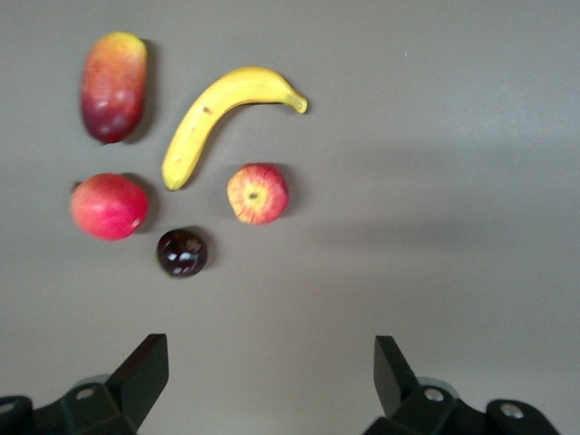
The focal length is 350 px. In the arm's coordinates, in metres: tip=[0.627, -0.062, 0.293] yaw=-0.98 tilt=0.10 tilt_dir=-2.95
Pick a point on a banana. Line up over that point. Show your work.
Banana: pixel (250, 85)
Going straight down, the gripper lands at: (293, 230)
Gap right in the image ≈ -0.042 m
Gap up in the image ≈ 0.169 m
Image right, in the arm's axes = (cos(yaw), sin(yaw)) = (cos(-0.98), sin(-0.98)) = (0.557, -0.830)
Image up, in the arm's axes = (-sin(yaw), cos(yaw)) = (0.830, 0.557)
Move = gap right × image right + gap up × image up = -0.042 × (0.557, -0.830) + 0.169 × (0.830, 0.557) = (0.117, 0.129) m
New position = tip + move = (0.627, -0.062) + (0.117, 0.129) = (0.744, 0.067) m
Distance to move = √(0.117² + 0.129²) = 0.174 m
Lined up before moving (within 0.02 m)? 0.174 ≥ 0.02, so no
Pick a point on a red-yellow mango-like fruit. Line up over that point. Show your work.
Red-yellow mango-like fruit: pixel (115, 63)
Going straight down, the gripper lands at: (293, 230)
Gap right in the image ≈ -0.182 m
Gap up in the image ≈ 0.192 m
Image right, in the arm's axes = (cos(yaw), sin(yaw)) = (cos(-0.98), sin(-0.98)) = (0.557, -0.830)
Image up, in the arm's axes = (-sin(yaw), cos(yaw)) = (0.830, 0.557)
Move = gap right × image right + gap up × image up = -0.182 × (0.557, -0.830) + 0.192 × (0.830, 0.557) = (0.058, 0.258) m
New position = tip + move = (0.627, -0.062) + (0.058, 0.258) = (0.685, 0.196) m
Distance to move = √(0.058² + 0.258²) = 0.264 m
Lined up before moving (within 0.02 m)? 0.264 ≥ 0.02, so no
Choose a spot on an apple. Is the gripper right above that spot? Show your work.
Apple: pixel (256, 188)
Going straight down, the gripper lands at: (293, 230)
Gap right in the image ≈ -0.036 m
Gap up in the image ≈ 0.059 m
Image right, in the arm's axes = (cos(yaw), sin(yaw)) = (cos(-0.98), sin(-0.98)) = (0.557, -0.830)
Image up, in the arm's axes = (-sin(yaw), cos(yaw)) = (0.830, 0.557)
Move = gap right × image right + gap up × image up = -0.036 × (0.557, -0.830) + 0.059 × (0.830, 0.557) = (0.029, 0.063) m
New position = tip + move = (0.627, -0.062) + (0.029, 0.063) = (0.656, 0.001) m
Distance to move = √(0.029² + 0.063²) = 0.069 m
Lined up (within 0.02 m)? 0.069 ≥ 0.02, so no
